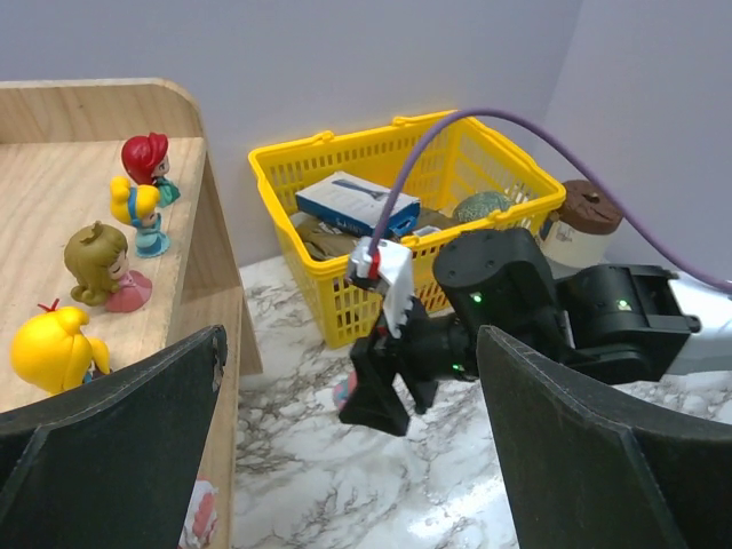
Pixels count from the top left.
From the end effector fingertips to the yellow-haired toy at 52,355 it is 6.0 in.
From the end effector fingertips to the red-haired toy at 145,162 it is 10.4 in.
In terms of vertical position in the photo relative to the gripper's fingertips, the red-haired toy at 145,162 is further up.
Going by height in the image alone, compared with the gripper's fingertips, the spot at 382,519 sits lower.
